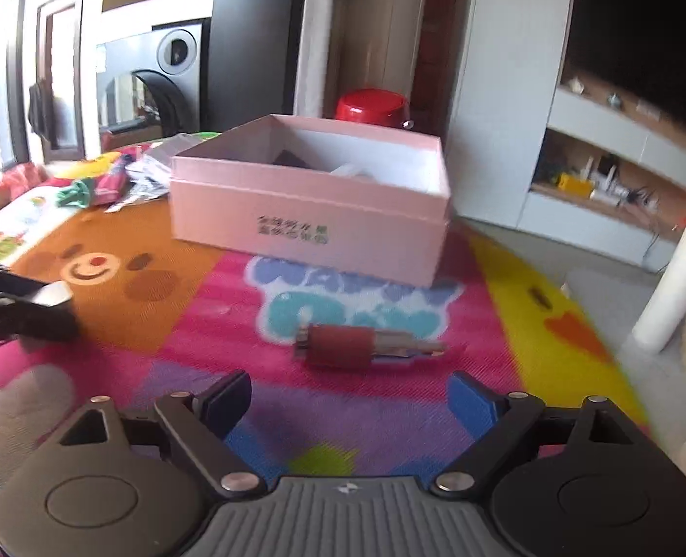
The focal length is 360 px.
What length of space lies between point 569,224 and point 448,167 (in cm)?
69.0

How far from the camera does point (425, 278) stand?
23.9cm

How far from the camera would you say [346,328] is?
0.581 ft

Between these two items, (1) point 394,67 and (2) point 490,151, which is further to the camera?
(2) point 490,151

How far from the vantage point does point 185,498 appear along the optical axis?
0.155 ft

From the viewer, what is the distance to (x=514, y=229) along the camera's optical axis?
166.5 centimetres

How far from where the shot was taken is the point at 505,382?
175mm

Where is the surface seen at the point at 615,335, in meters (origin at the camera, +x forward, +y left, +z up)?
(0.419, -0.398, -0.081)

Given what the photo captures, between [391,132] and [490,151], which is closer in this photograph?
[391,132]

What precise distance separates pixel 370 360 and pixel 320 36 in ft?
3.854

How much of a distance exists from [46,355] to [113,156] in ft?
1.316

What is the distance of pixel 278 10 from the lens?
969mm

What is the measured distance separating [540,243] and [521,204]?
21.4 cm

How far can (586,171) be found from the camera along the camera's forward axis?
1616 mm

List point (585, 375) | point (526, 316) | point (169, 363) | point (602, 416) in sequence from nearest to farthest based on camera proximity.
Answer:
point (602, 416)
point (169, 363)
point (585, 375)
point (526, 316)

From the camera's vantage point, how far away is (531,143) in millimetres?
1426

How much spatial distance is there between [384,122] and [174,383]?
1.121 meters

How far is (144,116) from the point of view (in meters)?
1.191

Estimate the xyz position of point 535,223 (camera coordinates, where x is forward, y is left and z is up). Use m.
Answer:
(1.611, -0.946, 0.277)

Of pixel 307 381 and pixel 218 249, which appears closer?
pixel 307 381

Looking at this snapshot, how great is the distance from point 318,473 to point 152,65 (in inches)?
59.80

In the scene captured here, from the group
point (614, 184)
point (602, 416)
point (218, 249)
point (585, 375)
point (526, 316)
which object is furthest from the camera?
point (614, 184)

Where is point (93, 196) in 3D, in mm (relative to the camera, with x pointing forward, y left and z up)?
(296, 250, 84)
